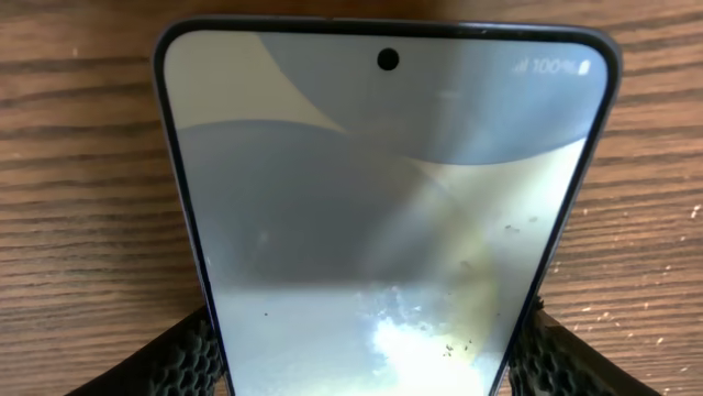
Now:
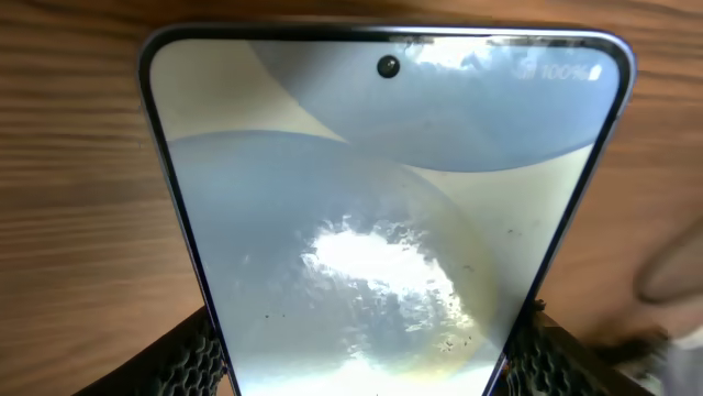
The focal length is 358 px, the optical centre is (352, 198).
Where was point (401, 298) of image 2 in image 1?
moved
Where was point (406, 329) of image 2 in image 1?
moved
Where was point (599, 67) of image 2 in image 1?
moved
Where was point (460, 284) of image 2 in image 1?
moved
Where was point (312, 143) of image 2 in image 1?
moved
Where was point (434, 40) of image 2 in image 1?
moved
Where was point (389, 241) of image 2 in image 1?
moved
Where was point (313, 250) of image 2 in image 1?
moved
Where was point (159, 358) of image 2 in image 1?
on the gripper
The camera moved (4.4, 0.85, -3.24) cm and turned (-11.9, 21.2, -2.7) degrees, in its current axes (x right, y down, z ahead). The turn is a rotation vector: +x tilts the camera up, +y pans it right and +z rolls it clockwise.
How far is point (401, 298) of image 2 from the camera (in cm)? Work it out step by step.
In image 1: it moved, so can't triangulate
Estimated depth ~ 8.0 cm
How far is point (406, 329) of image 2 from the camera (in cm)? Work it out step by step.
In image 1: it moved, so can't triangulate
Estimated depth ~ 8.6 cm
